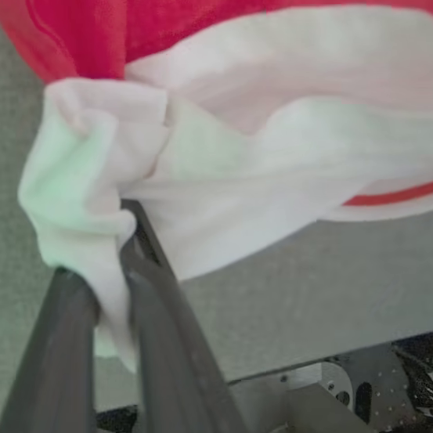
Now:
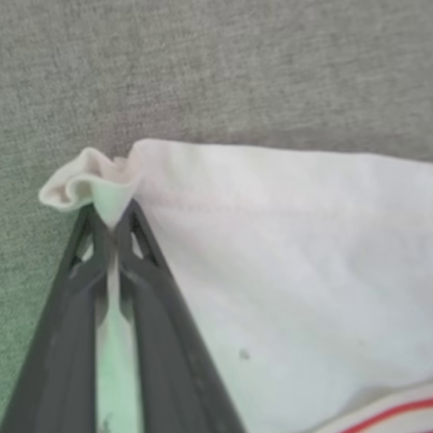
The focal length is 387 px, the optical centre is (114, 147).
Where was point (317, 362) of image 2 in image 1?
out of view
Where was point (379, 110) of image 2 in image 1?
out of view
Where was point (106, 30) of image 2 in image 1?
out of view
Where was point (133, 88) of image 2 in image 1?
out of view
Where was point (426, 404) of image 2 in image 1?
out of view
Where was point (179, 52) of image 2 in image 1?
out of view
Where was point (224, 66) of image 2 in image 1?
out of view
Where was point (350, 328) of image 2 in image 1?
out of view
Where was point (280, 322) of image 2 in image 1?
out of view
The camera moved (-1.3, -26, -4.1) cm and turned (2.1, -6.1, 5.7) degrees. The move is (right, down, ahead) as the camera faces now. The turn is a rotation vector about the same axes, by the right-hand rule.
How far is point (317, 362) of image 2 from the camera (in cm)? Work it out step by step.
In image 1: out of view, so can't triangulate
Depth ≈ 11.4 cm
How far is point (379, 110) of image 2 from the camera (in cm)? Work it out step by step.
In image 1: out of view, so can't triangulate
Depth ≈ 12.3 cm
